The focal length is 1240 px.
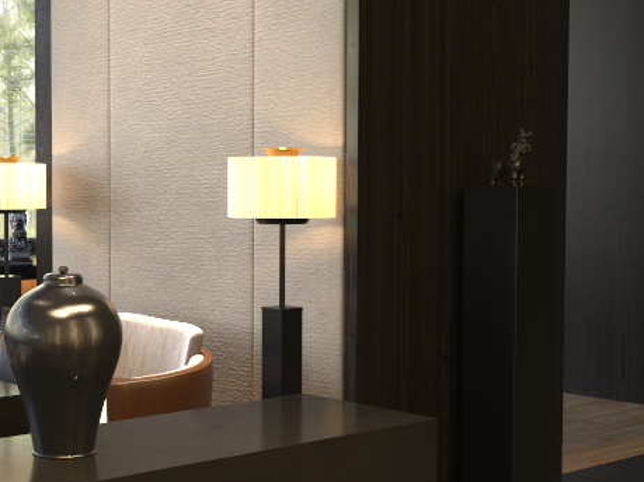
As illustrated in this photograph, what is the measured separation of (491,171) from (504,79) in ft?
1.21

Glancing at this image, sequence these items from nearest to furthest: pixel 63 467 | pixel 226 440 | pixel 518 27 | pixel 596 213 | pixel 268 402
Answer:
pixel 63 467, pixel 226 440, pixel 268 402, pixel 518 27, pixel 596 213

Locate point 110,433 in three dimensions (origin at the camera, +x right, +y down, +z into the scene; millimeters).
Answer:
(-598, 546, 3468)

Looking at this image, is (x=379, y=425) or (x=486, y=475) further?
(x=486, y=475)

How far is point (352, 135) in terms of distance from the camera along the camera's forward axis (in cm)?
445

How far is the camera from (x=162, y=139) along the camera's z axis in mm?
5240

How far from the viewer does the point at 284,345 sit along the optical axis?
4307mm

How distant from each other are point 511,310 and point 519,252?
21 centimetres

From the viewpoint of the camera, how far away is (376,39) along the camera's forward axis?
4466 mm

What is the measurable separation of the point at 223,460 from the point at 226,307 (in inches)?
71.0

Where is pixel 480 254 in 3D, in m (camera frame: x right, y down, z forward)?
(0.58, 0.05, 4.71)

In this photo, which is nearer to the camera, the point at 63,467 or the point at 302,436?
the point at 63,467

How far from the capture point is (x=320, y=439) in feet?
11.3

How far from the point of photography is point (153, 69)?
5.26m

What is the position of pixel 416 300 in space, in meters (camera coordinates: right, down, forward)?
(0.34, 0.22, 4.67)

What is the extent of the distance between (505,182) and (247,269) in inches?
42.4

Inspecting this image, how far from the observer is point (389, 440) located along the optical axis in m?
3.65

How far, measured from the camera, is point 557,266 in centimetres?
530

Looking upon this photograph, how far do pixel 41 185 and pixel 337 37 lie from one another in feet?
5.89

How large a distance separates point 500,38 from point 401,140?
70 centimetres

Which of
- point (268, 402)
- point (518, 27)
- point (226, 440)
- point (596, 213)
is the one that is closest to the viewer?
point (226, 440)

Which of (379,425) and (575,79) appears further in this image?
(575,79)

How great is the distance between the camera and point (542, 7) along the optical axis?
5.15 metres
